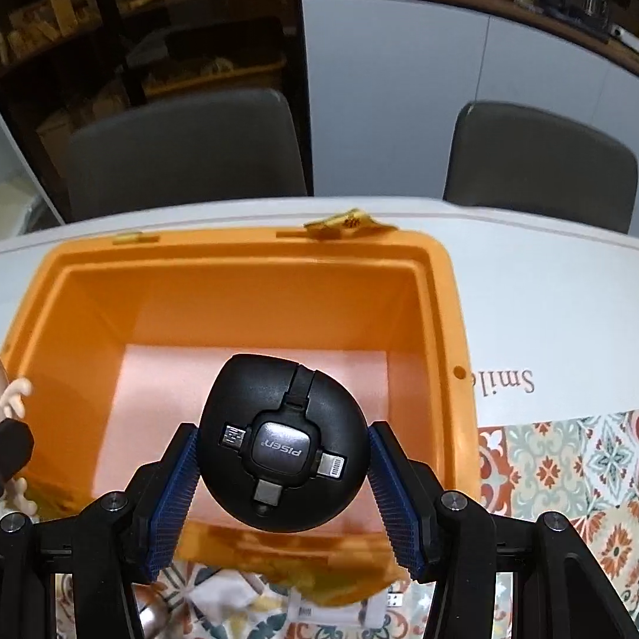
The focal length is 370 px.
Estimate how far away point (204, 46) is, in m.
0.84
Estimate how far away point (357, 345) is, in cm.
30.9
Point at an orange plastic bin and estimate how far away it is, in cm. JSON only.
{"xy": [124, 330], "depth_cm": 32.4}
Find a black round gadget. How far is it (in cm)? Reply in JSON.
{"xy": [282, 447], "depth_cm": 10.1}
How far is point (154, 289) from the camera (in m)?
0.26
